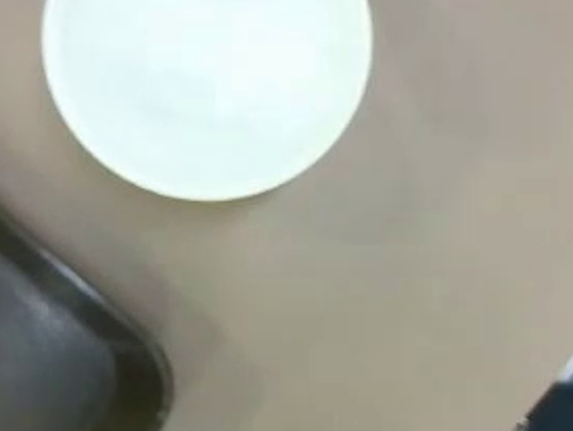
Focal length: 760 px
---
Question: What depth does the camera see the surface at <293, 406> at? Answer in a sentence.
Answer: From the lens, the surface at <293, 406> is about 32.4cm away.

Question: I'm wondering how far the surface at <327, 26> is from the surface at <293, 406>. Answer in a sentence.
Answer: The surface at <293, 406> and the surface at <327, 26> sit about 16.3cm from each other.

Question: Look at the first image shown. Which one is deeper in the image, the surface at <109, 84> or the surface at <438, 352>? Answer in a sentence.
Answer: Seen from the camera, of the surface at <438, 352> and the surface at <109, 84> the further one is the surface at <438, 352>.

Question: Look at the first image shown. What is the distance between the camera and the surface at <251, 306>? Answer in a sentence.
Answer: Looking through the camera, the surface at <251, 306> is about 31.9cm away.

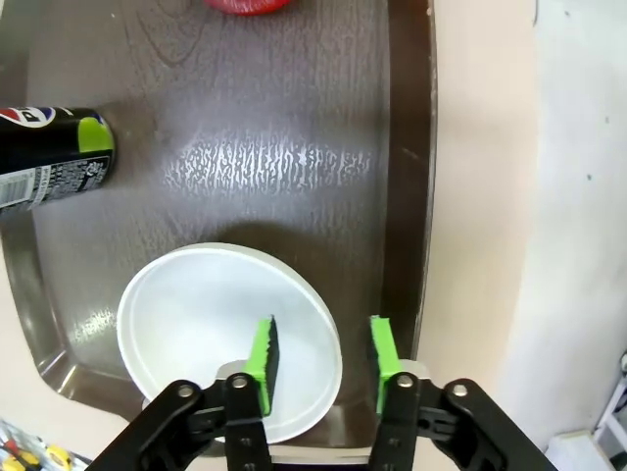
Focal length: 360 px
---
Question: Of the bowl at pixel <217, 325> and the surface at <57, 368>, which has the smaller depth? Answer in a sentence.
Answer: Of the surface at <57, 368> and the bowl at pixel <217, 325>, the one nearer the lens is the bowl at pixel <217, 325>.

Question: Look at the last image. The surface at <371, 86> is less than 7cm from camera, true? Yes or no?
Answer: no

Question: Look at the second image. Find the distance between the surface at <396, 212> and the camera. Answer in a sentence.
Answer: Seen from the camera, the surface at <396, 212> lies at a depth of 17.8cm.

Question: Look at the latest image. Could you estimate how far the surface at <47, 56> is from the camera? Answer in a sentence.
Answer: The distance between the camera and the surface at <47, 56> comes out to 17.1cm.

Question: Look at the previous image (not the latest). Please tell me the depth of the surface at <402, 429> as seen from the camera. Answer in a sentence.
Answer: From where the picture was taken, the surface at <402, 429> is about 33.8cm away.

